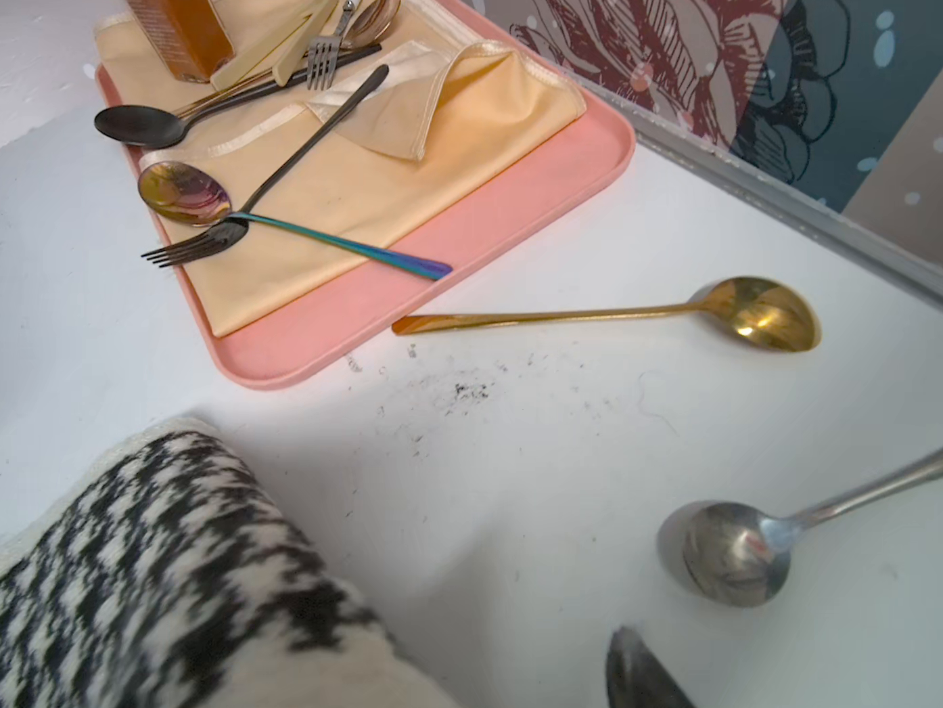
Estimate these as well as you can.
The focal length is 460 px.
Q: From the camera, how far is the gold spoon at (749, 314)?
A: About 21.5 centimeters.
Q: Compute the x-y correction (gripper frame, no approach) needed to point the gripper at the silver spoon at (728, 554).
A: Shift 9.4 centimeters right and 3.7 centimeters down.
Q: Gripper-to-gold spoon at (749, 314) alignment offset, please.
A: About 12.9 centimeters right and 2.3 centimeters up.
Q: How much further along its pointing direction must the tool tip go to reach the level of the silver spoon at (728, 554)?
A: Approx. 6.4 centimeters.
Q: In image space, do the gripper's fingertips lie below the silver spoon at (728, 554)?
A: Yes.
